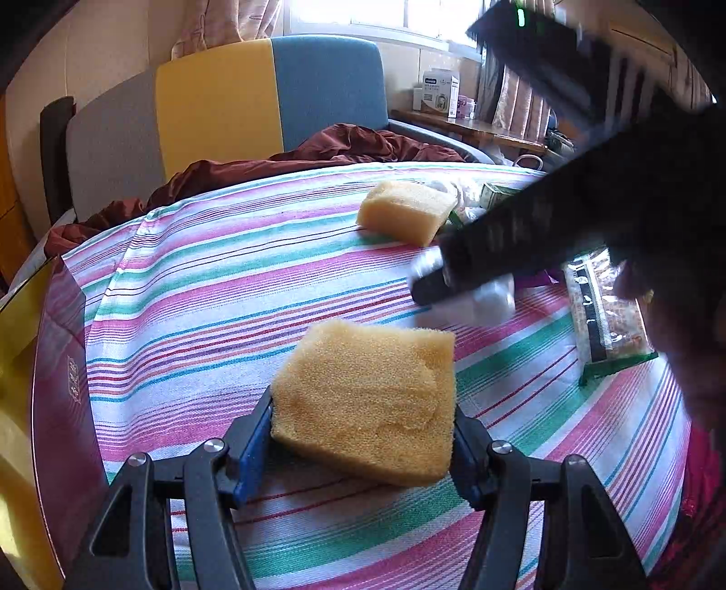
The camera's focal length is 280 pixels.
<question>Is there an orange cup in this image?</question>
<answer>No.</answer>
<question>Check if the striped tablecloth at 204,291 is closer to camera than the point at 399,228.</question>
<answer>Yes.</answer>
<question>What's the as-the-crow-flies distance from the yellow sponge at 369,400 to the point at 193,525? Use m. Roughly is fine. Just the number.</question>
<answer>0.07</answer>
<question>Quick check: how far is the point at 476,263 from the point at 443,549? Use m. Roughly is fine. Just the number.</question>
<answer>0.10</answer>
